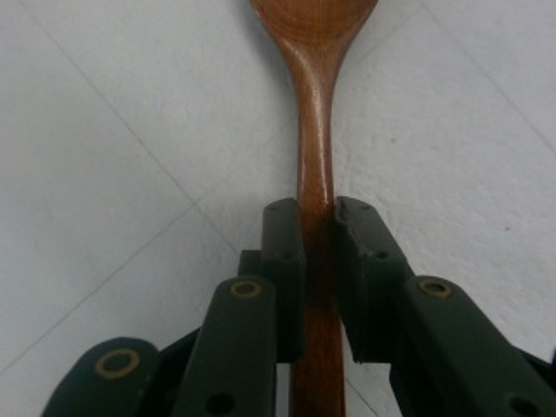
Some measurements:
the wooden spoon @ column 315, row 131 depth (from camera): 0.091m
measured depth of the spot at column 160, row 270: 0.117m
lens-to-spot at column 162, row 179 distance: 0.117m
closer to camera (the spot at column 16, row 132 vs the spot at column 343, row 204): The spot at column 343, row 204
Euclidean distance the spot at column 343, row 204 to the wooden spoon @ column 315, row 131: 0.019m
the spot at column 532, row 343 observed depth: 0.113m
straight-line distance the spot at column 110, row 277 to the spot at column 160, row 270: 0.016m
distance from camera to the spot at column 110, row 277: 0.118m
